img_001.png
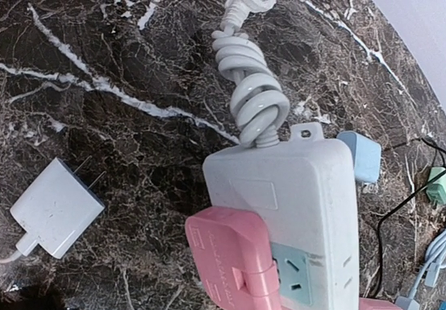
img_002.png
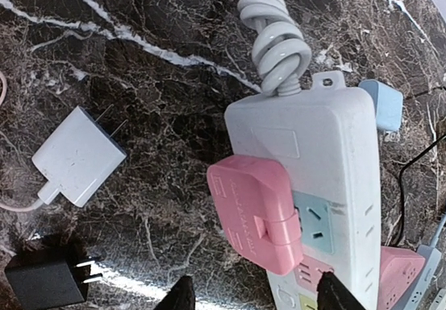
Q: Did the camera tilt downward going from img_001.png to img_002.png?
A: Yes.
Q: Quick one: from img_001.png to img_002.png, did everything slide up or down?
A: Up.
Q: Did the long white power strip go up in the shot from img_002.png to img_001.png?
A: No.
